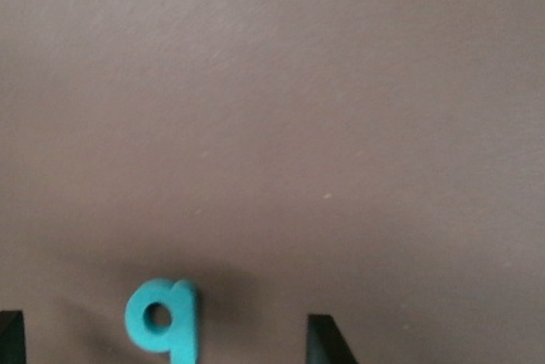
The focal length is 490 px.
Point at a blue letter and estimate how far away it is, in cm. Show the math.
Location: (178, 338)
Endpoints: (126, 327), (198, 327)
Size in the image = 198 - 126 = 72 px
Real size ~ 2.6 cm
Depth = focal length * real size / size in the image = 490 * 2.6 / 72 = 17.7 cm
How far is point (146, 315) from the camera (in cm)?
17.3
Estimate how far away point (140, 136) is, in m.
0.176
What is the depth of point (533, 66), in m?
0.161
